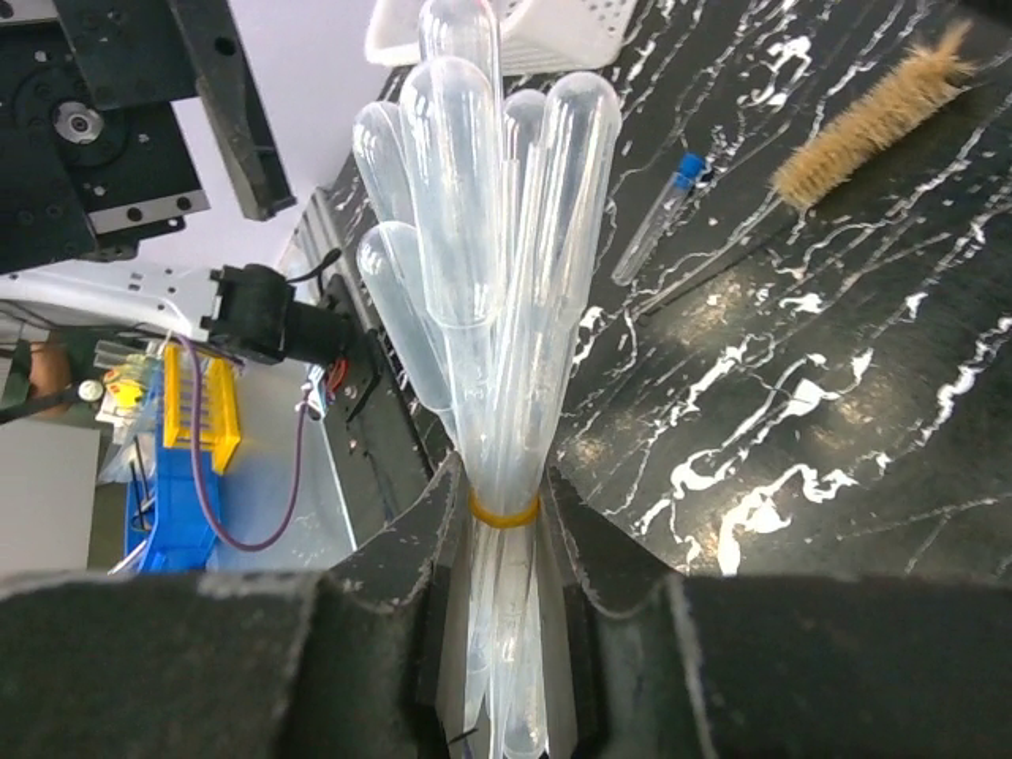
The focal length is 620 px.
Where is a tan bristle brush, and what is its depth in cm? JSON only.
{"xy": [878, 119], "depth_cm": 27.9}
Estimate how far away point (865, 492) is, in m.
0.270
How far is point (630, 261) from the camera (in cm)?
40.2
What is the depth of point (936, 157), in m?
0.276
